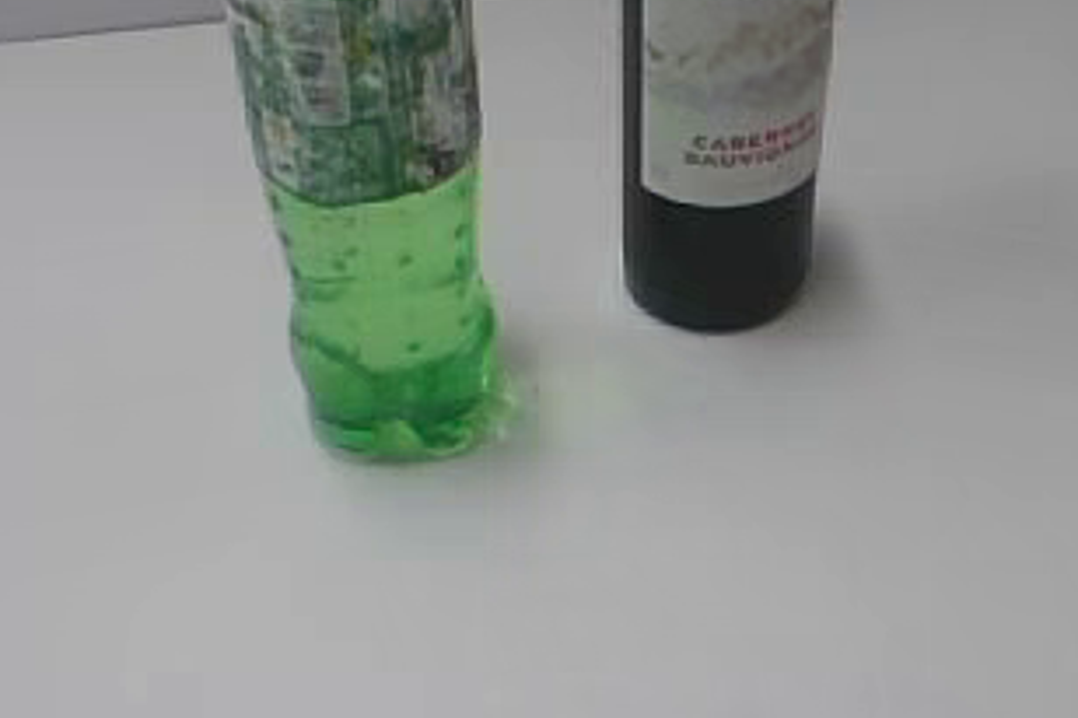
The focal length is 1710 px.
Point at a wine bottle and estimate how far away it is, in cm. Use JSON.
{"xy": [729, 47], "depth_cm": 46.1}
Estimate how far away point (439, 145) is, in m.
0.43
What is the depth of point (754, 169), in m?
0.49
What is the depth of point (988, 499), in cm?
49.0
